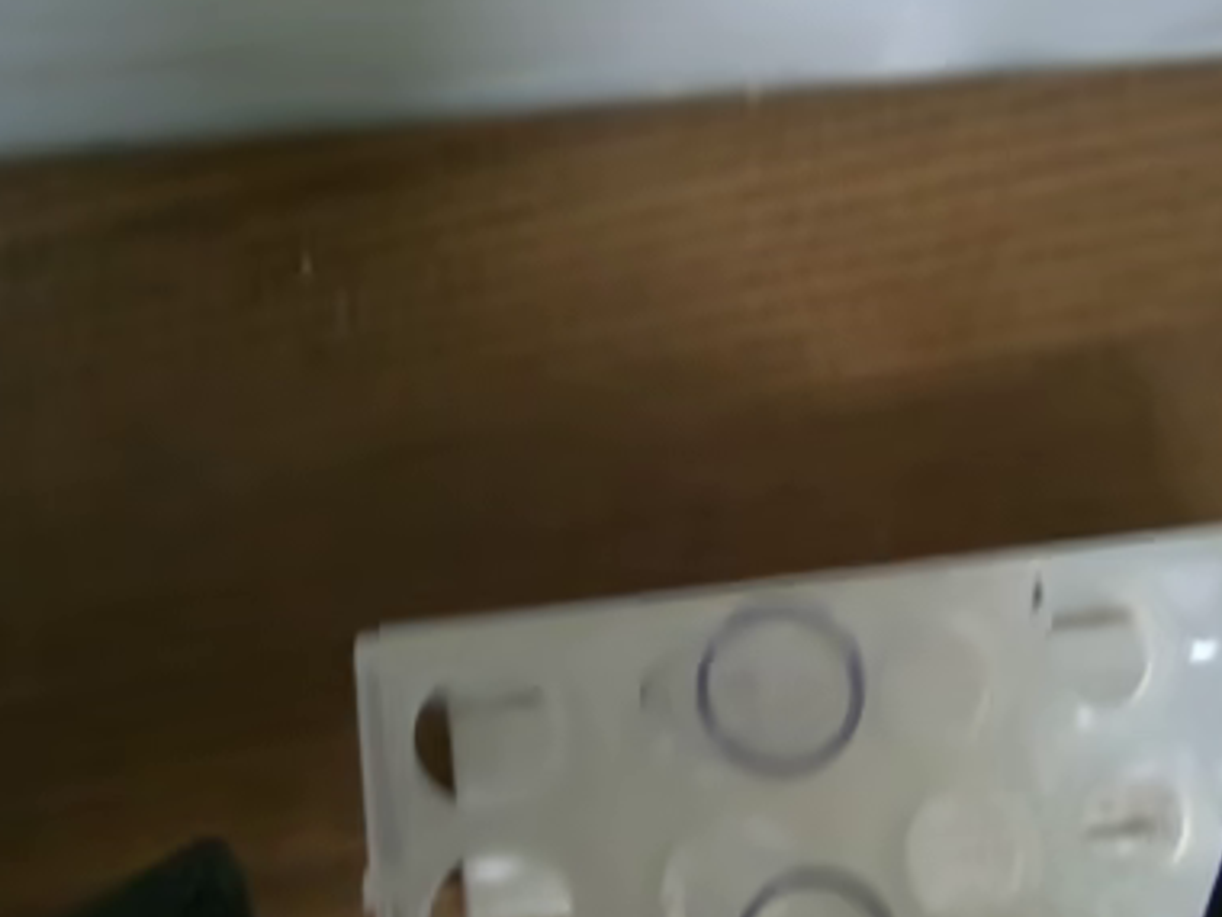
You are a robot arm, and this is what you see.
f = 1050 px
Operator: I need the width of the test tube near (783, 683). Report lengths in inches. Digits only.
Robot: 1.0
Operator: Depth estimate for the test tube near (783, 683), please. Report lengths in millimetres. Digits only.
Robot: 140
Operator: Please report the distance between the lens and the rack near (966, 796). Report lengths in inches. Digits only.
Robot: 5.6
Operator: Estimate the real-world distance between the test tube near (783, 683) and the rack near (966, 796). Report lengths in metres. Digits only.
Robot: 0.030
